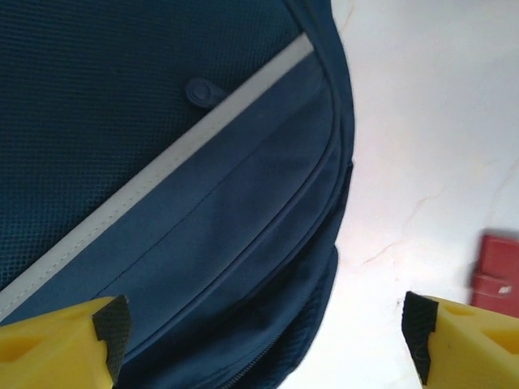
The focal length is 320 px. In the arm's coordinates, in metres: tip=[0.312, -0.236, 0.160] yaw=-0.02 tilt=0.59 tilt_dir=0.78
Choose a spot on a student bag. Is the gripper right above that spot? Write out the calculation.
Student bag: at (162, 162)
Where the gripper would land: (204, 260)
Error right in the image ~ -0.020 m
Error up in the image ~ 0.049 m
Image right, in the arm's axes = (cos(yaw), sin(yaw)) = (cos(-0.02), sin(-0.02)) = (1.000, -0.020)
Image up, in the arm's axes = (-sin(yaw), cos(yaw)) = (0.020, 1.000)
Move = error right * image right + error up * image up = -0.020 * (1.000, -0.020) + 0.049 * (0.020, 1.000) = (-0.019, 0.049) m
Goal = tip + move = (0.312, -0.236) + (-0.019, 0.049) = (0.293, -0.187) m
Distance to move = sqrt((-0.019)**2 + 0.049**2) = 0.053 m
Lined up (within 0.02 m)? 0.053 >= 0.02, so no
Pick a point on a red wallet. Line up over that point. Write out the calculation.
Red wallet: at (496, 267)
Where the gripper would land: (204, 260)
Error right in the image ~ 0.326 m
Error up in the image ~ -0.055 m
Image right, in the arm's axes = (cos(yaw), sin(yaw)) = (cos(-0.02), sin(-0.02)) = (1.000, -0.020)
Image up, in the arm's axes = (-sin(yaw), cos(yaw)) = (0.020, 1.000)
Move = error right * image right + error up * image up = 0.326 * (1.000, -0.020) + (-0.055) * (0.020, 1.000) = (0.325, -0.062) m
Goal = tip + move = (0.312, -0.236) + (0.325, -0.062) = (0.637, -0.298) m
Distance to move = sqrt(0.325**2 + (-0.062)**2) = 0.331 m
Lined up to begin with (within 0.02 m)? 0.331 >= 0.02, so no
